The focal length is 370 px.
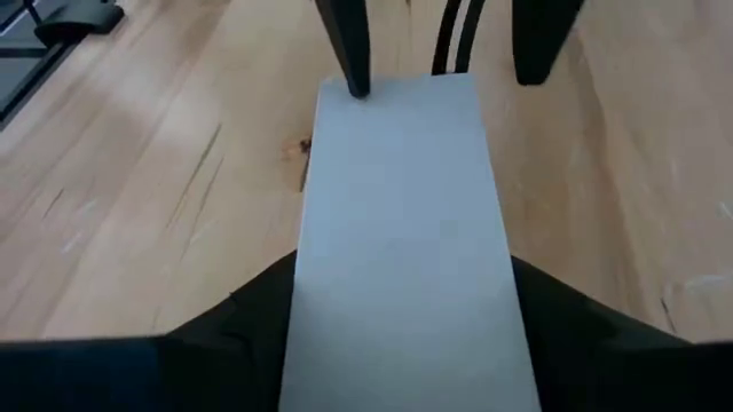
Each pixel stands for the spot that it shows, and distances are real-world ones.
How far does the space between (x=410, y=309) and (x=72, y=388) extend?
5.1 centimetres

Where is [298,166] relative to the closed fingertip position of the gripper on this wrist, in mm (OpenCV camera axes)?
(-38, -36, 43)

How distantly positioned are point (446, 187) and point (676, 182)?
10.2 centimetres

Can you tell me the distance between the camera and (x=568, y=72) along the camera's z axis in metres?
0.163

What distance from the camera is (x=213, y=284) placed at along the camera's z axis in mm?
132

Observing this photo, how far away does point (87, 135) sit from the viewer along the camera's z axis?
0.576ft

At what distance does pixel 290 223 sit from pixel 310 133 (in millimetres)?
43

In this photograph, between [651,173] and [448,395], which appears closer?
[448,395]

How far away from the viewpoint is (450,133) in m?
0.094

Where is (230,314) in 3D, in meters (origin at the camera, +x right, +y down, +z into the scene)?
(-0.024, 0.019, 0.065)

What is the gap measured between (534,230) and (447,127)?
2.22 inches

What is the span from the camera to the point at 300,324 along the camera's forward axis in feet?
0.237

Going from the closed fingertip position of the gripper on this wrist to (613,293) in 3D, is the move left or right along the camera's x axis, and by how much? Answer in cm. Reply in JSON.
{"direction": "right", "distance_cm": 6.5}

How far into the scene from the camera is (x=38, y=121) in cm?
18.4

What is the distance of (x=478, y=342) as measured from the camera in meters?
0.069

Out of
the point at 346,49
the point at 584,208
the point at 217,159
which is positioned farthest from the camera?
the point at 217,159

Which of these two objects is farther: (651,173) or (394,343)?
(651,173)

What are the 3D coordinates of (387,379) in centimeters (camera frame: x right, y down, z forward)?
(0.4, 3.1, 6.6)

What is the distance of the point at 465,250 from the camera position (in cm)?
7.7

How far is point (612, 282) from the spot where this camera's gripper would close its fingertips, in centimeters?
6.7

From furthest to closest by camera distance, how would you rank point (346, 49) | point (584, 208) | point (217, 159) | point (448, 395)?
point (217, 159)
point (584, 208)
point (346, 49)
point (448, 395)

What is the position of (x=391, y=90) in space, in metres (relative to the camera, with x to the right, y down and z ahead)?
(0.007, -0.033, 0.103)

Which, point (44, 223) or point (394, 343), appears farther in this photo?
point (44, 223)

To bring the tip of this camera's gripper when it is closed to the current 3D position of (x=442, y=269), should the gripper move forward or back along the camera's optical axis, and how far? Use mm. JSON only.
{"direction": "back", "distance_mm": 34}

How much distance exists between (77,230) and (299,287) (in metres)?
0.123

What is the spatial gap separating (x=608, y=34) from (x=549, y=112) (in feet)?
0.196

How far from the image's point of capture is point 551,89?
159 millimetres
